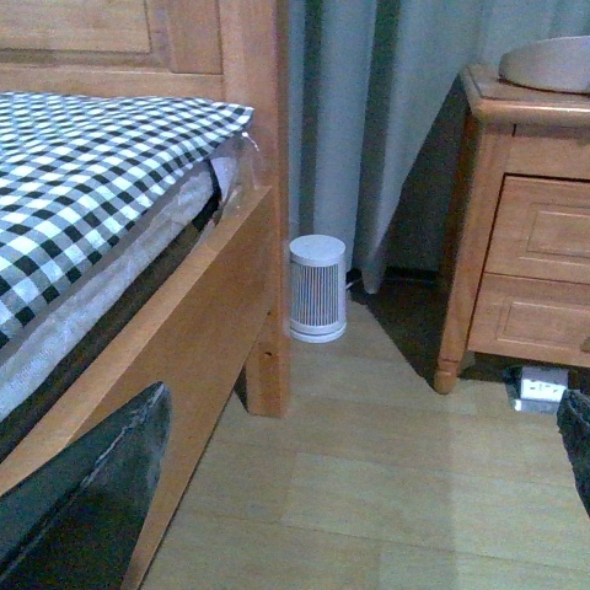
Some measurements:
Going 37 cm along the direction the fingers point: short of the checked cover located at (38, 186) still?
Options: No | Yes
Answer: No
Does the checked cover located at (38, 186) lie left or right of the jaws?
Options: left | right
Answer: left
